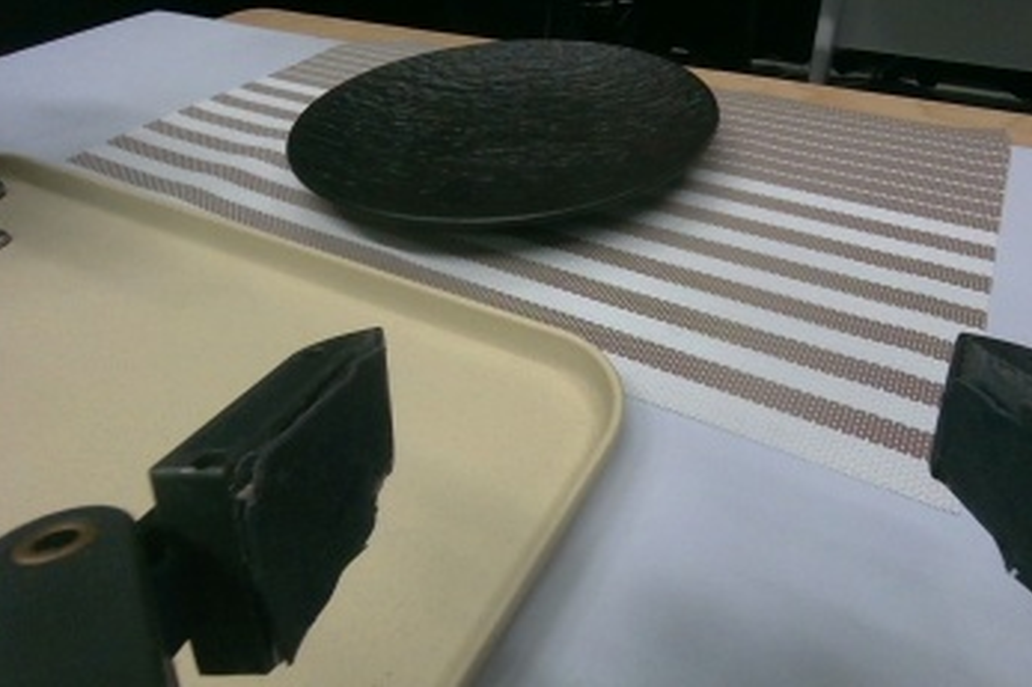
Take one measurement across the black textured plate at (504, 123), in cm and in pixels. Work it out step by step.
True span ≈ 20.3 cm
Edge pixels: (289, 132), (715, 132)
Span in pixels = 715 − 289 = 426 px
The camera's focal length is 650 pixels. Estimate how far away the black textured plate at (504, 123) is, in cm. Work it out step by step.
Depth = focal length × true span ÷ span in pixels = 650 × 20.3 ÷ 426 = 31.0 cm
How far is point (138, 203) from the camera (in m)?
0.289
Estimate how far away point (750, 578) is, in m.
0.160
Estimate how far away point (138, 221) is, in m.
0.289
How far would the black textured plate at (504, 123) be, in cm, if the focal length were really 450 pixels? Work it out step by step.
Depth = focal length × true span ÷ span in pixels = 450 × 20.3 ÷ 426 = 21.4 cm
